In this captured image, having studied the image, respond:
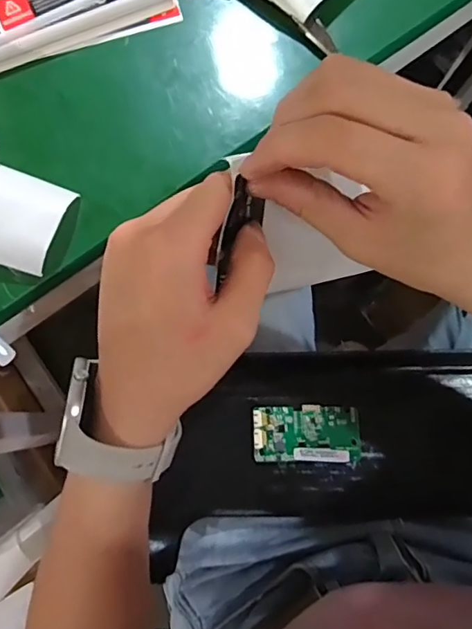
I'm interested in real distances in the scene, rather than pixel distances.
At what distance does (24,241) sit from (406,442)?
41.5 centimetres

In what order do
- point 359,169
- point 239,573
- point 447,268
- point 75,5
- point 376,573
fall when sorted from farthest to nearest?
1. point 239,573
2. point 376,573
3. point 75,5
4. point 447,268
5. point 359,169

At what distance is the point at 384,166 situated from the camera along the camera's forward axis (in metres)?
0.189

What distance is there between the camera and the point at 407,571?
0.406m

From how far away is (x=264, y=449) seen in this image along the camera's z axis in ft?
1.561

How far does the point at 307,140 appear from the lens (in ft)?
0.638

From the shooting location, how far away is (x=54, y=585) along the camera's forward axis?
0.937 feet

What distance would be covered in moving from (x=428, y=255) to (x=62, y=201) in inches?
8.56

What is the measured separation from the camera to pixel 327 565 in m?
0.420

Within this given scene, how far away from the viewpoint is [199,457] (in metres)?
0.494

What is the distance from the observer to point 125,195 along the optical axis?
338 mm

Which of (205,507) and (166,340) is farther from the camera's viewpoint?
(205,507)

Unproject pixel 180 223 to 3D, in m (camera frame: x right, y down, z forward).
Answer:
(-0.022, -0.036, 0.205)

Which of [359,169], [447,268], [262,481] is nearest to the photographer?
[359,169]

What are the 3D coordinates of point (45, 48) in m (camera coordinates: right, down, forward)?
(-0.131, -0.183, 0.343)

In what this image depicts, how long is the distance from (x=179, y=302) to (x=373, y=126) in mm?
98

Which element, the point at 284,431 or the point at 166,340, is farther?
the point at 284,431

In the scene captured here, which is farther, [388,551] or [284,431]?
[284,431]

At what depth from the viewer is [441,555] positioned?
0.434 metres

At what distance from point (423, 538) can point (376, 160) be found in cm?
36.9

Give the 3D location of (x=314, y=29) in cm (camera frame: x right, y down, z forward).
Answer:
(5.4, -19.5, 34.8)

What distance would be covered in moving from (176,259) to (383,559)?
32.6 cm

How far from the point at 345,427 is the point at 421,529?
10.0 centimetres
